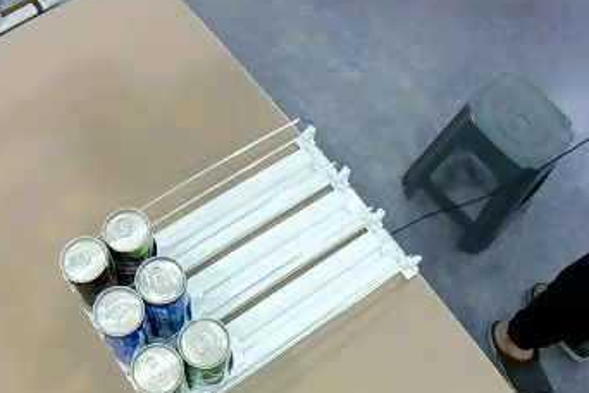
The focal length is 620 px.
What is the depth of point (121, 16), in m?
0.892
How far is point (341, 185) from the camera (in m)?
0.829
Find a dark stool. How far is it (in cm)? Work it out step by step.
Position in the image: (510, 126)
Opposite edges: (450, 124), (529, 196)
Size in pixels = sqrt((529 - 450)**2 + (196 - 124)**2) = 107 px
True size ~ 28.4 cm
Depth = focal length * true size / size in pixels = 620 * 28.4 / 107 = 164.6 cm
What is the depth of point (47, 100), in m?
0.822
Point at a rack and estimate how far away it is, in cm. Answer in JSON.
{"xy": [281, 249], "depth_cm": 78.6}
